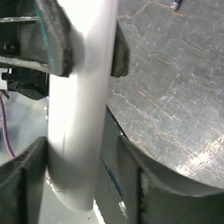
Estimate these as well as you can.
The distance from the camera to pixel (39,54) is 10.9 centimeters.
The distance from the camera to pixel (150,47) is 36.9 centimeters.
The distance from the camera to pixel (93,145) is 11.6 centimeters.
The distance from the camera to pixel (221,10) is 30.3 centimeters.
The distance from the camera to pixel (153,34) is 37.0 centimeters.
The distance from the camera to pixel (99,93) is 10.5 centimeters.
